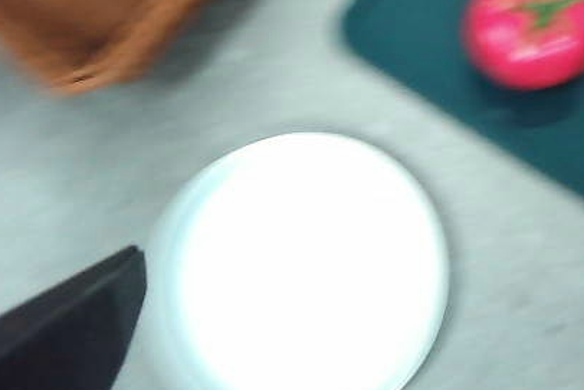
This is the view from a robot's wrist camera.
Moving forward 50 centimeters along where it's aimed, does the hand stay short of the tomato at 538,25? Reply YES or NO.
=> NO
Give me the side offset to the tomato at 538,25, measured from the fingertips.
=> right 9.4 centimeters
